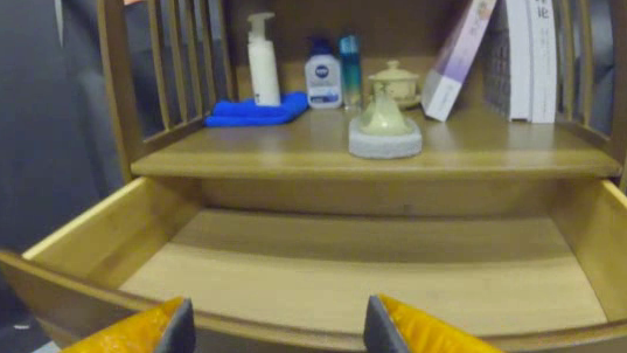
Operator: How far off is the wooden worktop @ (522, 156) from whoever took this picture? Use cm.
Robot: Roughly 34.1 centimetres.
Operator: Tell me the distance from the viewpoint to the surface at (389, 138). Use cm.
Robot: Roughly 35.4 centimetres.
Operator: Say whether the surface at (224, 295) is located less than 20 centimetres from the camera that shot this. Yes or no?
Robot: No.
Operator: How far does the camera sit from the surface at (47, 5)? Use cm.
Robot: Roughly 87.9 centimetres.
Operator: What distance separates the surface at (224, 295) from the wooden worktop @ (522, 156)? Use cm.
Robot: Roughly 33.5 centimetres.
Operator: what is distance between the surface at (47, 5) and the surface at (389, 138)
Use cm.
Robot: Roughly 123.8 centimetres.
